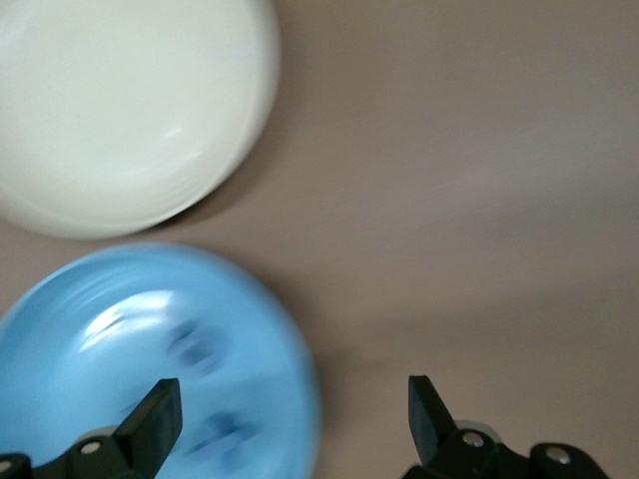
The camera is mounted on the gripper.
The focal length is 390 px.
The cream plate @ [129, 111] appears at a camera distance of 254mm.
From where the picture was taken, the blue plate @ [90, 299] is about 249mm away.
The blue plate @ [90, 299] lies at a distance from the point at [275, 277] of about 121mm.
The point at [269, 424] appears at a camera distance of 235mm.
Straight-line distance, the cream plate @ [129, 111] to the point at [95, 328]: 145mm.
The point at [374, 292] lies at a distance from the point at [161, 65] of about 204mm.
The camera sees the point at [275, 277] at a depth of 247mm.
